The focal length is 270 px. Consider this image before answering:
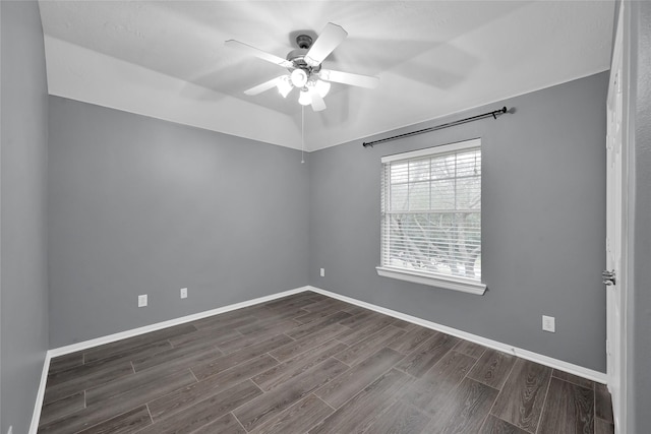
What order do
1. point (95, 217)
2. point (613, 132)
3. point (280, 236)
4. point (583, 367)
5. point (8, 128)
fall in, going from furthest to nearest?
point (280, 236), point (95, 217), point (583, 367), point (613, 132), point (8, 128)

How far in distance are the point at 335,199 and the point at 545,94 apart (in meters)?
2.72

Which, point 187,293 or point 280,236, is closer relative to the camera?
point 187,293

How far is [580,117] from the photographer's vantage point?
220 centimetres

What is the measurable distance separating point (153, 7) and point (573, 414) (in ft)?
13.3

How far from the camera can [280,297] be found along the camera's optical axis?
4207mm

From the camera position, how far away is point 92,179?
2.71 metres

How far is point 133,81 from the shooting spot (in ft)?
8.96

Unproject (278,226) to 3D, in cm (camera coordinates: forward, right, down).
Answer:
(425, -75, 15)

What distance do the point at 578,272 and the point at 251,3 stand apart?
10.8ft

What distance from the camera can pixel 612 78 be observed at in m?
1.66

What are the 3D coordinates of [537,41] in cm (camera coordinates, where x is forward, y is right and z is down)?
(209, 165, -137)

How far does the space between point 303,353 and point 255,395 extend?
68cm

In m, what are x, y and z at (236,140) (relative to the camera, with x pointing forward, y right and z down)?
(3.77, -1.25, -1.07)

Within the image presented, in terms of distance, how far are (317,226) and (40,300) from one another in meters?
3.25

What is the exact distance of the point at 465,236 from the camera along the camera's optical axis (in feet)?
9.48

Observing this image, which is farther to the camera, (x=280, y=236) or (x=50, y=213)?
(x=280, y=236)

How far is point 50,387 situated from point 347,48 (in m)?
3.65

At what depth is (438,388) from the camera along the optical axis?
2.03m

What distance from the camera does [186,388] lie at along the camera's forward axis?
6.69 ft

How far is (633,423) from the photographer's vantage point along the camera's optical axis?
82cm

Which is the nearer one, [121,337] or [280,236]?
[121,337]

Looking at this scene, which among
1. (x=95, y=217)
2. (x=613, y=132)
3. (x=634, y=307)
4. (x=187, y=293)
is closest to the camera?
(x=634, y=307)
